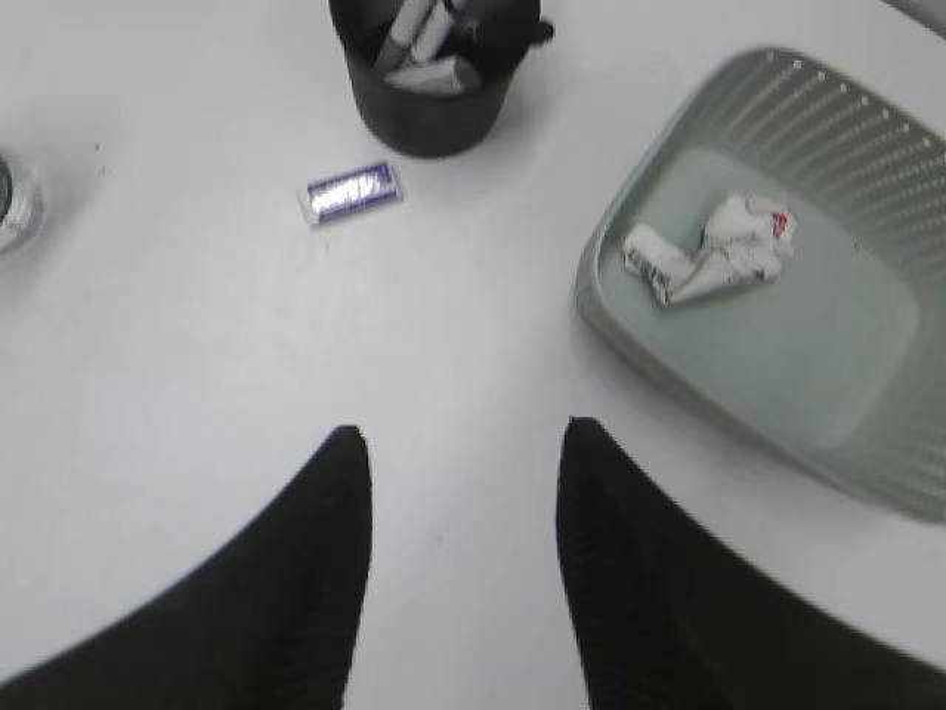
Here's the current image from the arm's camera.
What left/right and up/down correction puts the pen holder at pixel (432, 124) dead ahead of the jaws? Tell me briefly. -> 1.2 cm to the left and 2.1 cm up, then it's aligned.
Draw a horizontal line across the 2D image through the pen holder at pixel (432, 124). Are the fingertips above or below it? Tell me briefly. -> In the 2D image, the fingertips are below the pen holder at pixel (432, 124).
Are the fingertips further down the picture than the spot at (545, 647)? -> No.
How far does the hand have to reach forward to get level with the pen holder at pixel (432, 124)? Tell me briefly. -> Approx. 23.8 cm.
